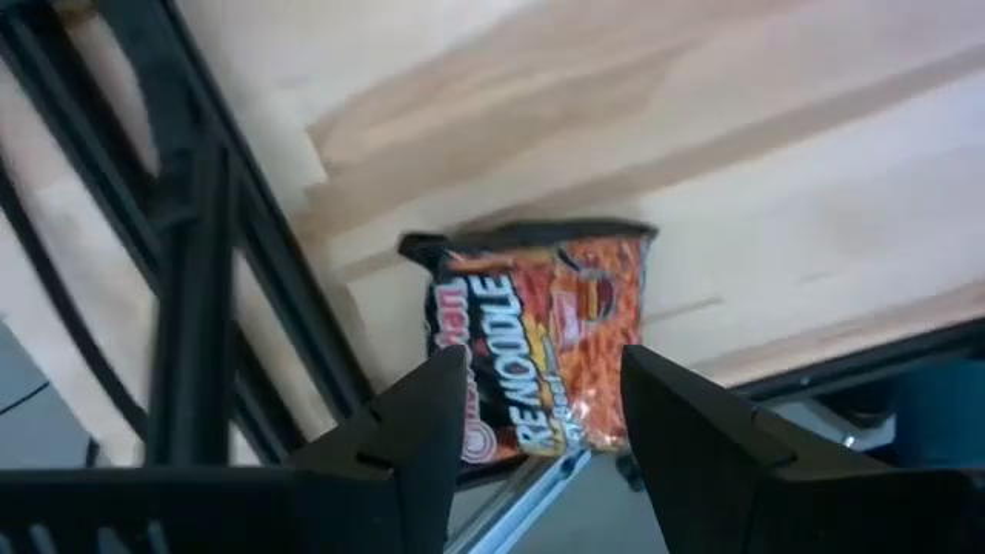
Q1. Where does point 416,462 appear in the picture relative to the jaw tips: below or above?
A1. In the picture, point 416,462 is below the jaw tips.

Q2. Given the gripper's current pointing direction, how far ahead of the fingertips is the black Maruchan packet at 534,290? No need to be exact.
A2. Roughly 11 centimeters ahead of the tips.

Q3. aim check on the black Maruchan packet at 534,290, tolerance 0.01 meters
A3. no

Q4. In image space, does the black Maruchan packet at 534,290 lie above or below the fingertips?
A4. The black Maruchan packet at 534,290 appears above the fingertips in the photo.

